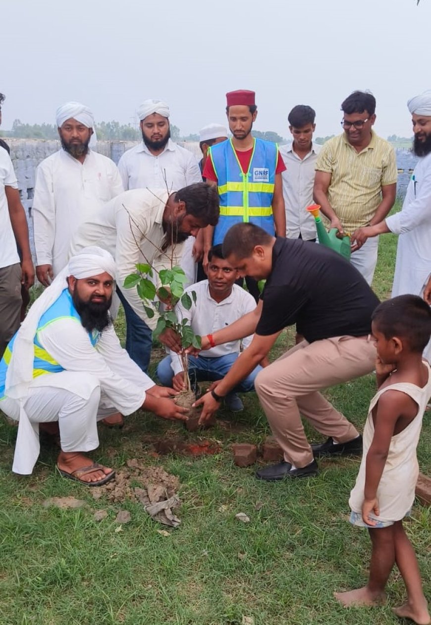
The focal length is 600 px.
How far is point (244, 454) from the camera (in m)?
3.838
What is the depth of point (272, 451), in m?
3.896
